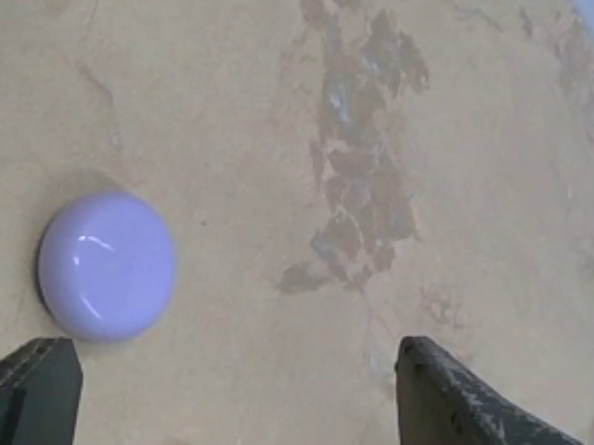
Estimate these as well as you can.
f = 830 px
Range to the spot at (171, 139)? A rough figure will do. Reply in plain English.
Answer: About 312 mm.
Tell me how far it is between the spot at (418, 248) and the spot at (550, 265). A rough figure will do. Reply in plain English.
Answer: Looks like 185 mm.
farther from camera: the spot at (71, 271) or the spot at (171, 228)? Reply in plain English.
Answer: That would be the spot at (171, 228).
